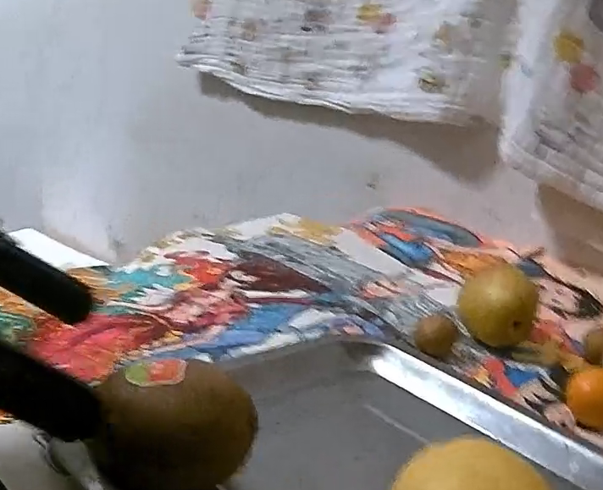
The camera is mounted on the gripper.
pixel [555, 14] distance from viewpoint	494 millimetres
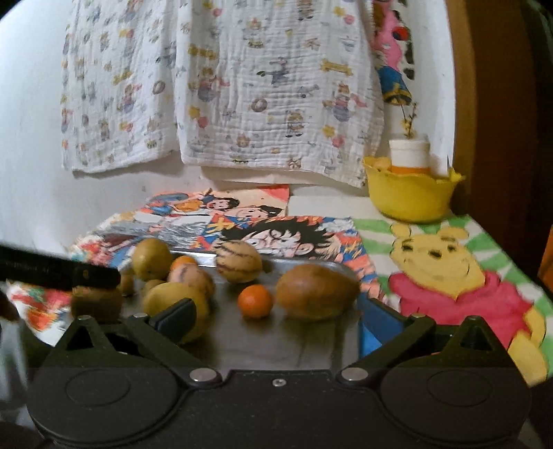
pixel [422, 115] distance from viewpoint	497 millimetres
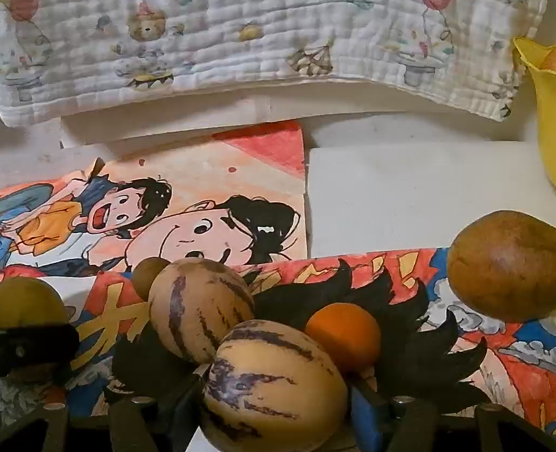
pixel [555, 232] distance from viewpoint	150 millimetres
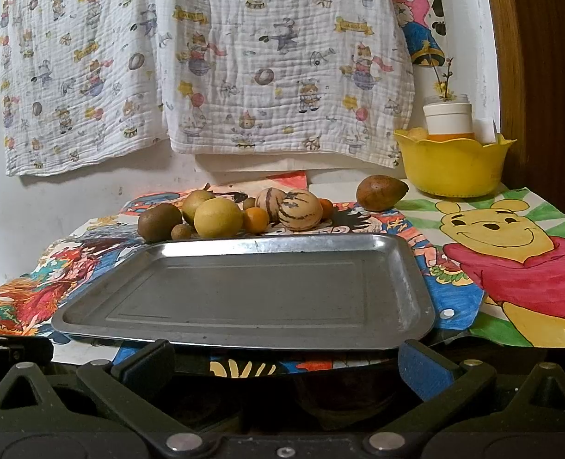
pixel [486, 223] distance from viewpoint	406 millimetres
